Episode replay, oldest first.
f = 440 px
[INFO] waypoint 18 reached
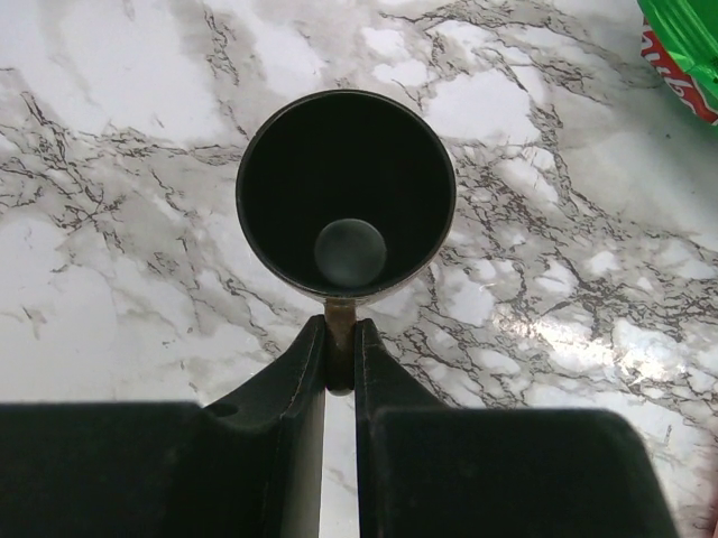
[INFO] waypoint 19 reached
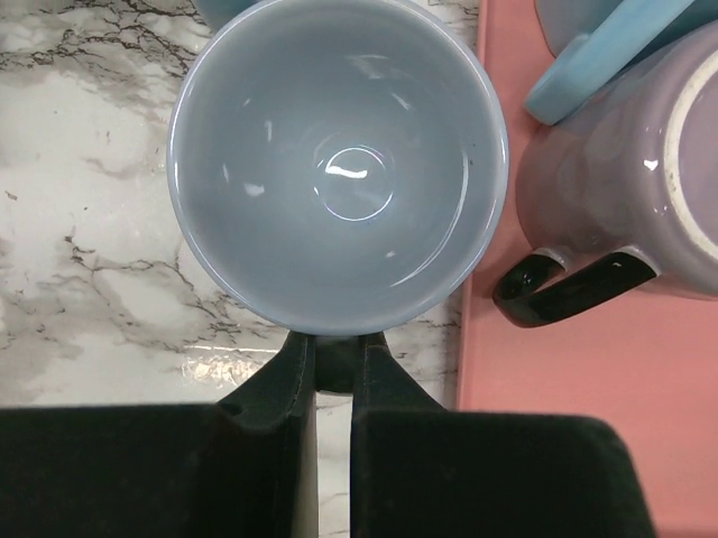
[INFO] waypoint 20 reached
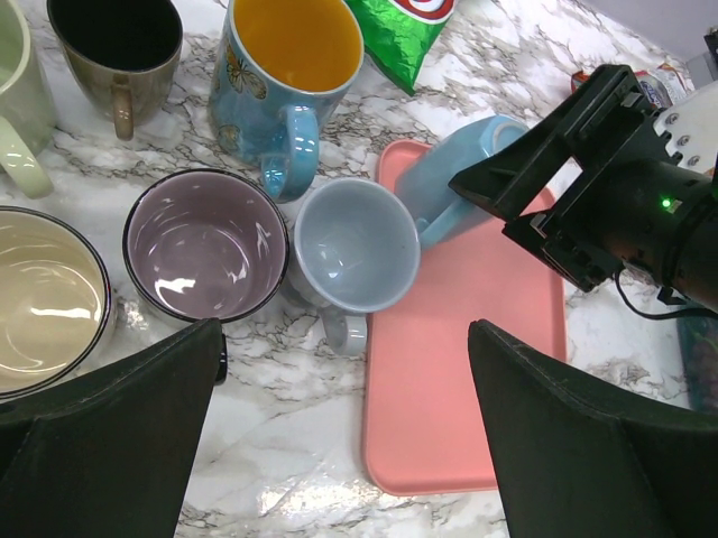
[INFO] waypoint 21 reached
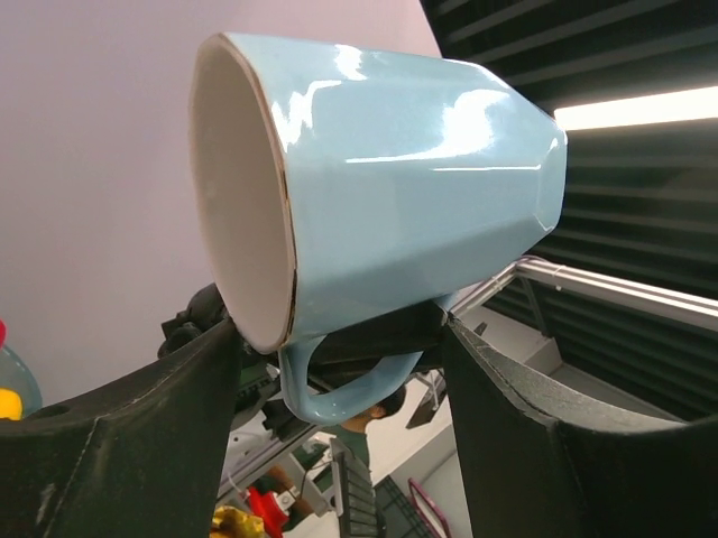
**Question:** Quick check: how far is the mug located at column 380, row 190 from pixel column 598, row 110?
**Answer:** Roughly 2.028 m

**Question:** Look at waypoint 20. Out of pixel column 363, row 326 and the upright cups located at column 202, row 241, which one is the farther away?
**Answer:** The upright cups located at column 202, row 241

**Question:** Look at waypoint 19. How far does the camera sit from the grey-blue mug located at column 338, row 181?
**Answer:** Roughly 0.149 m

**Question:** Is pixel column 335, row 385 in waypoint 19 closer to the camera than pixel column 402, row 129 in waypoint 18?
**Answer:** Yep

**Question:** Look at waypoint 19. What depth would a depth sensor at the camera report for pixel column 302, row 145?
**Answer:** Roughly 0.142 m

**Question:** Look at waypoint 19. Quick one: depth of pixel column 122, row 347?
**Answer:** Roughly 0.212 m

